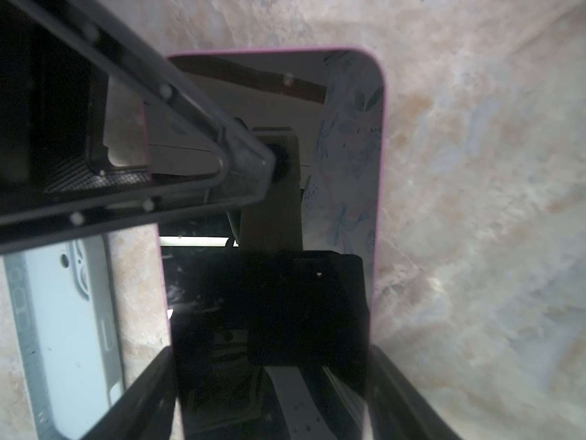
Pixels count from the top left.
The distance from the camera to the light blue phone case seen at (66, 323) is 138 millimeters.
The image puts pixel (40, 367) at a depth of 150 millimeters.
The depth of pixel (419, 113) is 84 millimeters.
The image puts pixel (425, 280) at a depth of 92 millimeters.
Looking through the camera, pixel (375, 79) is about 85 millimeters away.
distance from pixel (375, 79) to the light blue phone case seen at (66, 323) is roughly 203 millimeters
Pixel (478, 94) has a depth from the camera of 81 millimeters.
